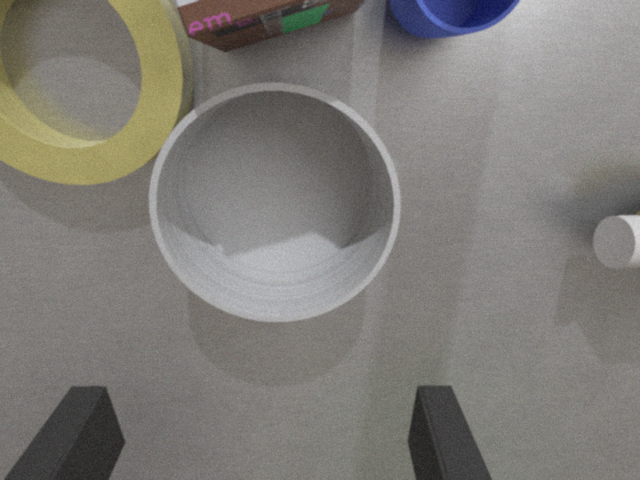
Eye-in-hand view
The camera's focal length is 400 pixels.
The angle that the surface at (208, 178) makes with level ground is 0 degrees.
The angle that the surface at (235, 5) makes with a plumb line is 90 degrees.
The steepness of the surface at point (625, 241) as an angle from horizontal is 90 degrees.
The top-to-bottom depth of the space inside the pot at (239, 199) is 5.1 cm.
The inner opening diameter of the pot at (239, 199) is 10.6 cm.
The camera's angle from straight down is 22 degrees.
